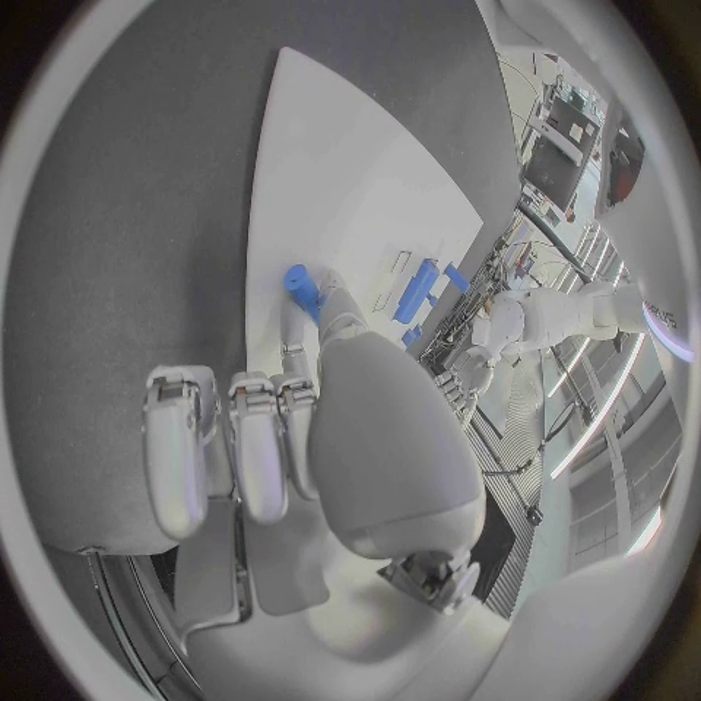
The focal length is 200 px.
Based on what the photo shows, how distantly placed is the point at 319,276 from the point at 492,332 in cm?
38.0

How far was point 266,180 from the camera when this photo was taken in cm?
7.0

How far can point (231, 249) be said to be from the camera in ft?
0.272

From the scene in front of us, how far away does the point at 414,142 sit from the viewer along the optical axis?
10.1 centimetres

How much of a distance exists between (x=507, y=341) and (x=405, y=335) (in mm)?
222

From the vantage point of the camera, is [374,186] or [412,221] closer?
[374,186]

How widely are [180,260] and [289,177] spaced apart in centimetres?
5.9

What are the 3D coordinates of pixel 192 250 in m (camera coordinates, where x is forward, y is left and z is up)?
(0.069, 0.068, 0.036)

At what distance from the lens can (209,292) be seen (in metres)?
0.088

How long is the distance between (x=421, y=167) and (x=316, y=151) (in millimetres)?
93

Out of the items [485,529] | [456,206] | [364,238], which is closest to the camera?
[364,238]

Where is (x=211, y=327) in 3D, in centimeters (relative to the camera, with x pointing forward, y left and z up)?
(10.0, 7.8, 1.0)

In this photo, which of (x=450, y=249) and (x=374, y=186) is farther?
(x=450, y=249)

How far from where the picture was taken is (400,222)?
0.482ft

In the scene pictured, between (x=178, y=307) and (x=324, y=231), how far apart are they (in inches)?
3.47

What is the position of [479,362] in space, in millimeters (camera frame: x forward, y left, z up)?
(359, -287, -22)

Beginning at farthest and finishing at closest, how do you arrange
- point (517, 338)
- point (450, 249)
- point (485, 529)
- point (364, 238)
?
point (485, 529), point (517, 338), point (450, 249), point (364, 238)

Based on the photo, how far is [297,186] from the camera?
0.265ft

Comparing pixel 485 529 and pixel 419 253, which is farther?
pixel 485 529

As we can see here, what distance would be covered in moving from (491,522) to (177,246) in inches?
66.59

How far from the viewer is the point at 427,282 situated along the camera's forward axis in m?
0.184

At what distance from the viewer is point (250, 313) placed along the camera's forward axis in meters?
0.111

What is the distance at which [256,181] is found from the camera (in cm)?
6.8
